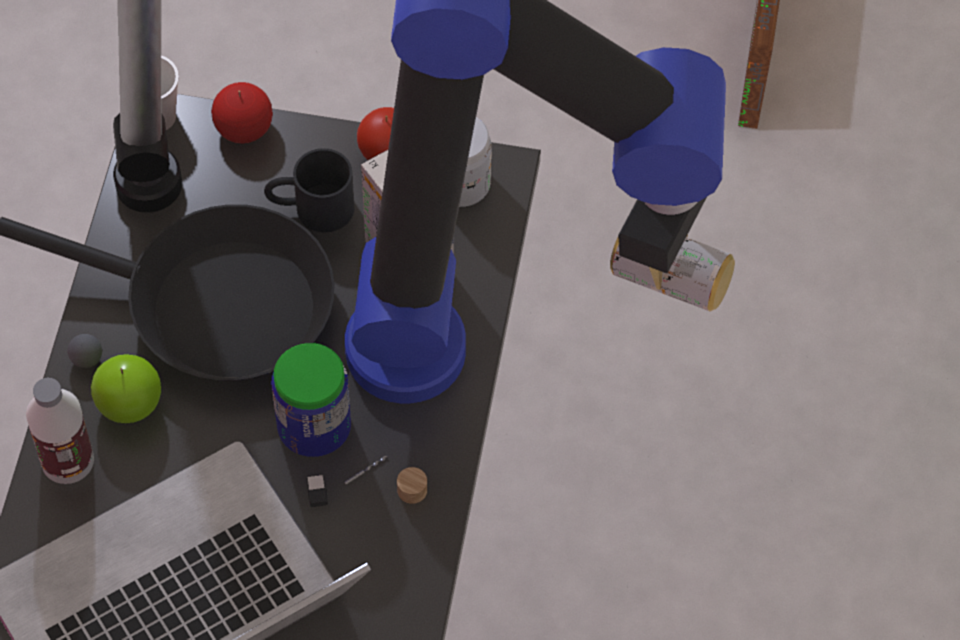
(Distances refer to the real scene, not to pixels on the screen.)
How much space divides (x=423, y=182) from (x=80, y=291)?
0.60m

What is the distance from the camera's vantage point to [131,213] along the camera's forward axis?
2.93 metres

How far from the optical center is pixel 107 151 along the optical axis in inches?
159.73

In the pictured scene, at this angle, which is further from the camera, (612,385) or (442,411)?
(612,385)

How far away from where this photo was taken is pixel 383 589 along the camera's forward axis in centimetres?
267.9

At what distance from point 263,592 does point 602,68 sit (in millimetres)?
743

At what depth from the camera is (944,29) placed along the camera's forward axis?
4207mm

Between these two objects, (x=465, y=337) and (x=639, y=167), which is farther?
(x=465, y=337)

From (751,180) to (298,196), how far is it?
4.422 feet

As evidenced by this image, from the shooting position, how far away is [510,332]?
3888mm

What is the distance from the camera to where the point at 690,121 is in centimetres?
232.9

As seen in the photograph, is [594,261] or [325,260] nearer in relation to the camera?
[325,260]

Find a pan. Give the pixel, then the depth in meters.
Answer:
(216,287), 2.870 meters

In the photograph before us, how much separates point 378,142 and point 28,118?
1.35 meters

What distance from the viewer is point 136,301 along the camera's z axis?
2.82 meters

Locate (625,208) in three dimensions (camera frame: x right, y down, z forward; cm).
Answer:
(24.1, -18.5, 401.1)

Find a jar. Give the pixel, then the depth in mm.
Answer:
[311, 400], 2656 mm

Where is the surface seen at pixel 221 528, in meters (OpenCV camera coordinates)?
(-0.289, 0.233, 2.701)

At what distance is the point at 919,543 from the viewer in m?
3.71
